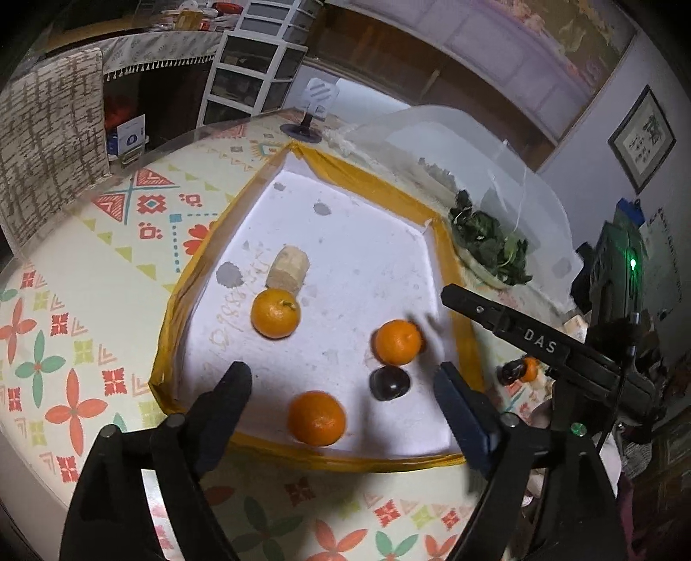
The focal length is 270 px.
[INFO] the surface at (284, 438) to the surface at (350, 376) dist (mm): 68
[INFO] depth to the surface at (366, 427) (mm): 169
[INFO] the surface at (554, 296) camera depth (mm): 498
[INFO] the surface at (477, 170) range from camera (mm): 523
[INFO] real distance the surface at (229, 191) to the surface at (366, 427) (mm): 259
[INFO] the surface at (350, 376) depth (from camera) (mm): 189
